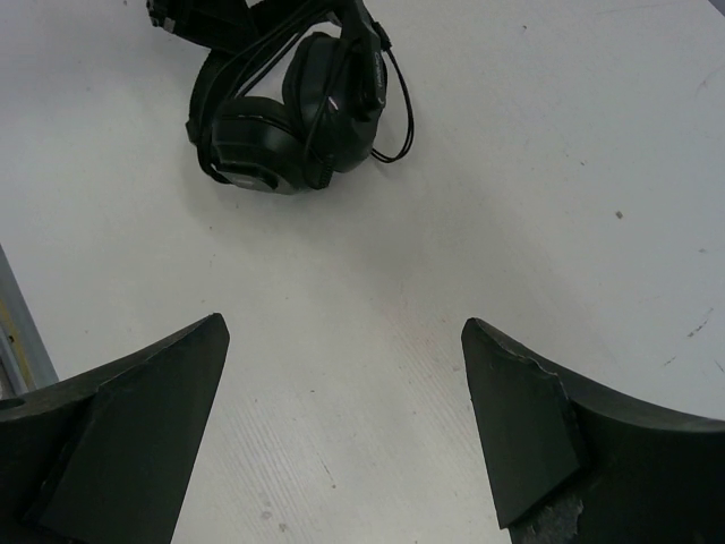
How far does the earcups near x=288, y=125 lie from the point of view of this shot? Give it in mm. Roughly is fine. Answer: 286 millimeters or so.
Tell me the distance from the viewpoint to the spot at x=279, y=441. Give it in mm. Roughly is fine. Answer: The spot at x=279, y=441 sits about 347 millimeters away.
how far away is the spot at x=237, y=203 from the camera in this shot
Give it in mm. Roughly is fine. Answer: Estimated at 397 millimeters.
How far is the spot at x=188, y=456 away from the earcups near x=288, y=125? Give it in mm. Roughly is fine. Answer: I'd say 223 millimeters.
